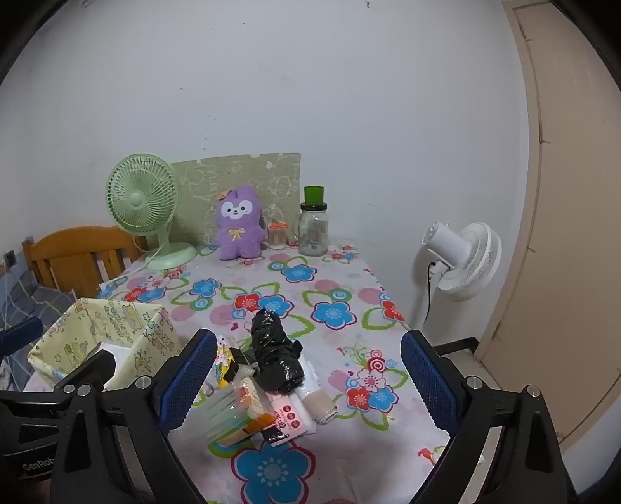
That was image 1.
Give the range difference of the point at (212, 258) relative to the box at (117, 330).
Just about 14.6 inches.
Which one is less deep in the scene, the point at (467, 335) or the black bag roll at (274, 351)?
I'd say the black bag roll at (274, 351).
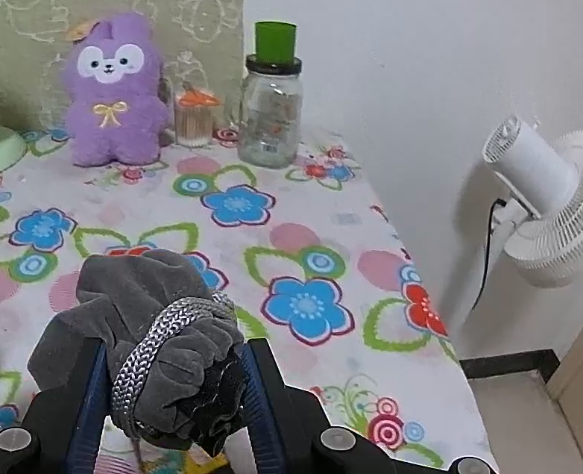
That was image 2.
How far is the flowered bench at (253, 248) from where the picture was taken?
Somewhere near 17.9 inches.
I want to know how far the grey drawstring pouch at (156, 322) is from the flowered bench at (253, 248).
It comes to 13.6 inches.
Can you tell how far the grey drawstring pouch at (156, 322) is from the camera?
Close to 4.3 inches.
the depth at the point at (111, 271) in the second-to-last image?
Around 27.6 inches.
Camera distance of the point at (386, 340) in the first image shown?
About 13.8 inches from the camera.
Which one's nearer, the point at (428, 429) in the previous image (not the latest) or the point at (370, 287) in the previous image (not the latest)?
The nearer one is the point at (428, 429) in the previous image (not the latest).
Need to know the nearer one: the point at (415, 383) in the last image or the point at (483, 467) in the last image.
The point at (483, 467) in the last image, it seems.
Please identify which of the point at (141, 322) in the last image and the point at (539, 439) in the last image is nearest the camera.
The closer one is the point at (141, 322) in the last image.
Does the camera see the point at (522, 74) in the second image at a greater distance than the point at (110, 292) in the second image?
yes
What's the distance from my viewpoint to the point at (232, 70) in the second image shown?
Around 26.2 inches.
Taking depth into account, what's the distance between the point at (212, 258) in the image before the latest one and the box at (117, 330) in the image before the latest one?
Roughly 15.4 inches.
